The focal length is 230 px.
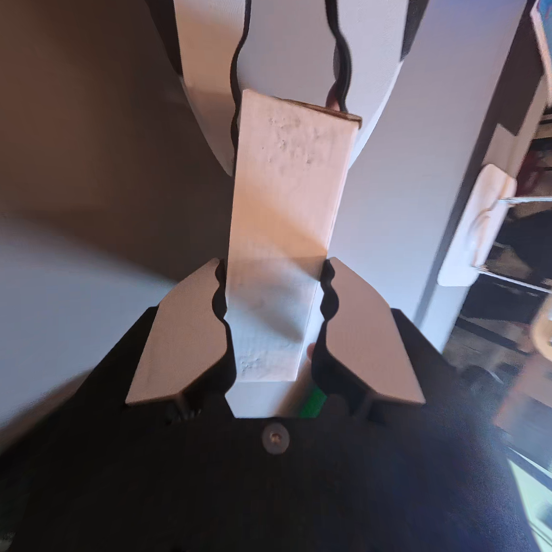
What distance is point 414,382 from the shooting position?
6.4 cm

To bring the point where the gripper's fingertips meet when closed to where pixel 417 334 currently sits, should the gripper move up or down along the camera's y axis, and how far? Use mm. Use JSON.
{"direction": "down", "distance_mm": 28}

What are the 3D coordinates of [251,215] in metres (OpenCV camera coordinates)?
(-0.011, -0.028, 0.108)

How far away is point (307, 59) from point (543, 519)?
5884 mm

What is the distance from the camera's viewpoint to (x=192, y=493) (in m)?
0.042

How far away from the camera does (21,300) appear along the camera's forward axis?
16.3 centimetres

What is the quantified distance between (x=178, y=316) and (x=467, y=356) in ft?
11.443

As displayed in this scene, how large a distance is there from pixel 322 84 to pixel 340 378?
0.848ft

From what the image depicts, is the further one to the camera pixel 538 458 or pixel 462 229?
pixel 538 458

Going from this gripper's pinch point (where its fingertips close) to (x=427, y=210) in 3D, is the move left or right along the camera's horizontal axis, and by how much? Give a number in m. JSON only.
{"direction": "right", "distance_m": 0.237}

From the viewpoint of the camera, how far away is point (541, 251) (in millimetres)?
1353

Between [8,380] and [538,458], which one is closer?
[8,380]

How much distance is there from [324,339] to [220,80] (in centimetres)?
12.0

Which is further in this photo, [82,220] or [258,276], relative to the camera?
[82,220]

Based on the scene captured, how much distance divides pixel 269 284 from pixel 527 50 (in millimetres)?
562

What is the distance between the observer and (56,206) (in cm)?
15.6

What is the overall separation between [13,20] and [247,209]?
0.167 m

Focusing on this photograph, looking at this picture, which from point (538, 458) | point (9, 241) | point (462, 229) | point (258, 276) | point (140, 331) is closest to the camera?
point (140, 331)

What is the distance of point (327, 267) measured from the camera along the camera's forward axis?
117mm

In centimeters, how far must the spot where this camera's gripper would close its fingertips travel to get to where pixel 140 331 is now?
8.4

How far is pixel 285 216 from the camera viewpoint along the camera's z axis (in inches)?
4.35

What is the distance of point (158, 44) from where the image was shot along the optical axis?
15.4 cm

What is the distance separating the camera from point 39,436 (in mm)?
188

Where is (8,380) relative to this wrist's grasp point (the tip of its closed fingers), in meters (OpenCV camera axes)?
(-0.200, 0.087, 0.029)

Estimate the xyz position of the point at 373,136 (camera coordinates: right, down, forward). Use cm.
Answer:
(11.2, -16.0, 26.5)

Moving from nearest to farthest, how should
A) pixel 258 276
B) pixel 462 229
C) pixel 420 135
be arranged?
1. pixel 258 276
2. pixel 420 135
3. pixel 462 229

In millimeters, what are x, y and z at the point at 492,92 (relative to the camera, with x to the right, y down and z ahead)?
(319, -271, 342)
